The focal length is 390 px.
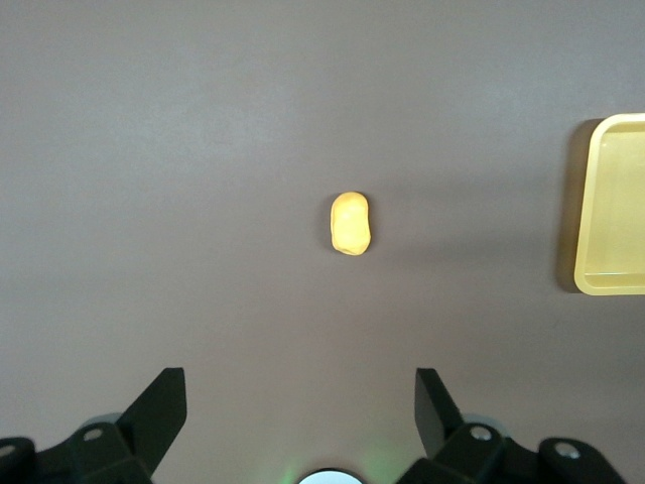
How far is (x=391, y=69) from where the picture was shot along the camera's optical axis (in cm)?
54.9

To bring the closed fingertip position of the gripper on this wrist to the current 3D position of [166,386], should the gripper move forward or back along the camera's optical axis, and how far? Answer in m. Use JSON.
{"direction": "back", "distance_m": 0.029}

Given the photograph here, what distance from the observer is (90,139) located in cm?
58.3

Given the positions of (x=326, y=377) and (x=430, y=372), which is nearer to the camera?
(x=430, y=372)

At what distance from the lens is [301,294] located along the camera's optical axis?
628 millimetres

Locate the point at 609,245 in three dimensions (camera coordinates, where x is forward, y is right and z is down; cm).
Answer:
(58.8, 43.1, -0.1)

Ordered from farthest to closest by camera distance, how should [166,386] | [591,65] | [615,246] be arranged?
[615,246] > [591,65] > [166,386]

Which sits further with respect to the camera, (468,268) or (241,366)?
(241,366)

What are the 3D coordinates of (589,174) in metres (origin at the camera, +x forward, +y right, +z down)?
(0.553, 0.376, -0.102)

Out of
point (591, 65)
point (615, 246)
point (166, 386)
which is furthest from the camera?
point (615, 246)

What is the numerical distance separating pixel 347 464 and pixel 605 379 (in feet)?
1.508

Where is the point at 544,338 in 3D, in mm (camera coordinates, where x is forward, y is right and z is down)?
(629, 355, 149)

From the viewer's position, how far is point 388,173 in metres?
0.582

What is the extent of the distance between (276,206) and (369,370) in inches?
12.27

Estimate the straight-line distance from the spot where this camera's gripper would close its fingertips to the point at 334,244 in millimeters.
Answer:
413

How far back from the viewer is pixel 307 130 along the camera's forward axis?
1.876 feet

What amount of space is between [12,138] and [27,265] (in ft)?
0.656

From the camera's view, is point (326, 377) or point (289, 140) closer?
point (289, 140)

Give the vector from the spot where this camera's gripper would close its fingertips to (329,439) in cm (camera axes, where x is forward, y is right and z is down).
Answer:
(51.9, 1.6, 27.7)

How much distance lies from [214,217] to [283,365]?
0.270m

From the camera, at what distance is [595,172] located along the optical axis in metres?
0.549

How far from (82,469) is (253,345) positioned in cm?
57.4

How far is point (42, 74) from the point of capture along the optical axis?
0.564 m

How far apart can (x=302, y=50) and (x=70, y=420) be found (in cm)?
74.0

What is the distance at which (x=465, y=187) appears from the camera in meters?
0.582

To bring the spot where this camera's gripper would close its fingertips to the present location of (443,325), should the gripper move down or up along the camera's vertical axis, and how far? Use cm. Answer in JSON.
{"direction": "down", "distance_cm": 6.5}

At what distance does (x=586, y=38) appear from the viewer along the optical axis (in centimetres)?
53.1
